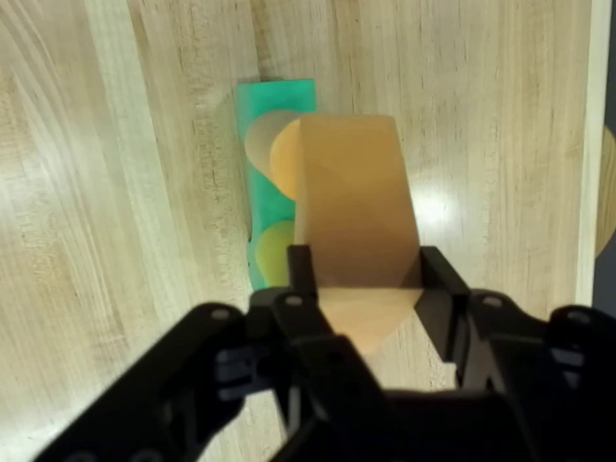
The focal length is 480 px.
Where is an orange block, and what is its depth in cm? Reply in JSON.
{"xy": [359, 217], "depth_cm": 17.1}
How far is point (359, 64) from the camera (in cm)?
35.3
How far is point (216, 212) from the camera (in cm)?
36.4
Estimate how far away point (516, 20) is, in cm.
36.7
